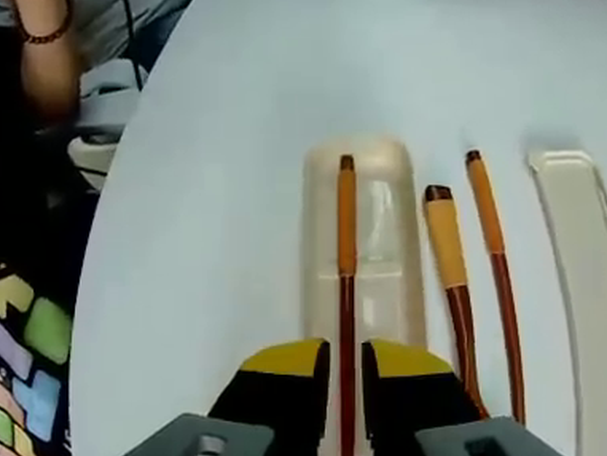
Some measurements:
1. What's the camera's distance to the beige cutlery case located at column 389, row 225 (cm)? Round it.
17
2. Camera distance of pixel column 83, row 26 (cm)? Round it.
45
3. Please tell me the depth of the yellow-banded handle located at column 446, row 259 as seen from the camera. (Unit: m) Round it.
0.15
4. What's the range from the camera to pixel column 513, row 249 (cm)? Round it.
15
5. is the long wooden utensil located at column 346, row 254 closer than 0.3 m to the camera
yes
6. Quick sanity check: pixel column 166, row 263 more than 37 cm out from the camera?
no
